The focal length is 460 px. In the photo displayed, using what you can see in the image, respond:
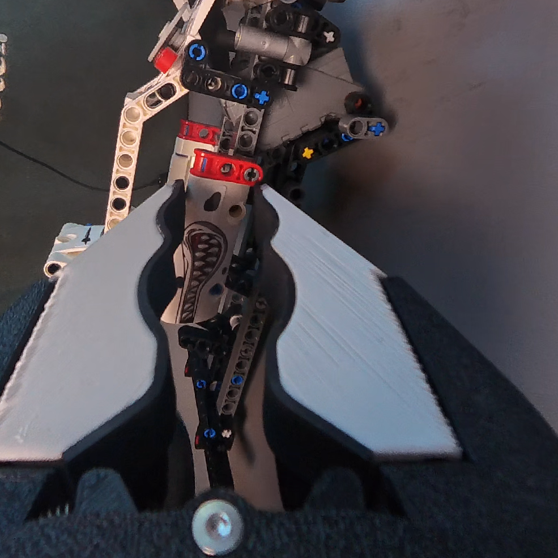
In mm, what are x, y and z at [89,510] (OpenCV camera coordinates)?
(-24, 28, 57)

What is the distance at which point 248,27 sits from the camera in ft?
0.434

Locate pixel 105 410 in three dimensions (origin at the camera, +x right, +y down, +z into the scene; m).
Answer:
(-0.027, 0.019, 0.068)

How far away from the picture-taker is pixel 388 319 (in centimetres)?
9.0

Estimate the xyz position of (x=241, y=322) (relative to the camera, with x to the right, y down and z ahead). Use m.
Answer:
(-0.016, 0.015, 0.176)

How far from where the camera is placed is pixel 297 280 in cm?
9.7

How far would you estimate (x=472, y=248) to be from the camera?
0.142 metres

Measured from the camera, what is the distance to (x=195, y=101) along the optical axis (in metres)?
0.345

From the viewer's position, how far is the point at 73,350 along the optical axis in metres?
0.076

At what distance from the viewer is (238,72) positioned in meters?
0.142

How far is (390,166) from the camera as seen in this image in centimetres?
17.3

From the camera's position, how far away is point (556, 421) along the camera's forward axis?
0.119 m
